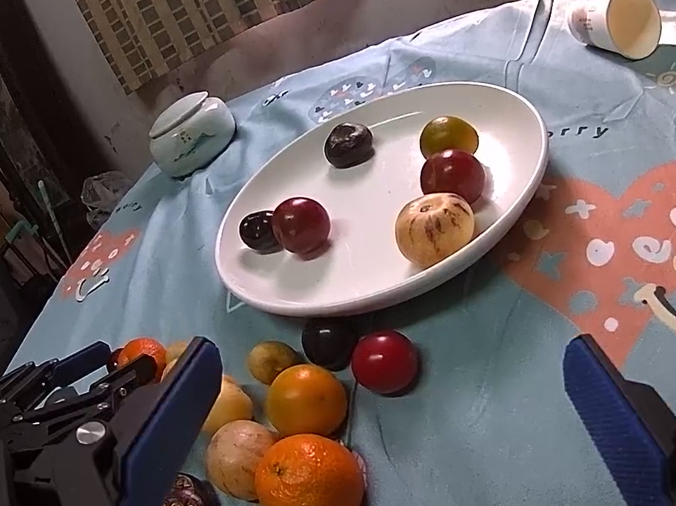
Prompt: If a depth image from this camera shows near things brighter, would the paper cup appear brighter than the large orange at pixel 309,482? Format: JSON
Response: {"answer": "no"}

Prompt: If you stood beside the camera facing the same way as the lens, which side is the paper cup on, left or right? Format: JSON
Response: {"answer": "right"}

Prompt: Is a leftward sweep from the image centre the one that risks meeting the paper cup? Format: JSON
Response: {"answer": "no"}

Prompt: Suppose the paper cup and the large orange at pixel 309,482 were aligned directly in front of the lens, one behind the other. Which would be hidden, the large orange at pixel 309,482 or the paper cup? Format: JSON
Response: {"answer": "the paper cup"}

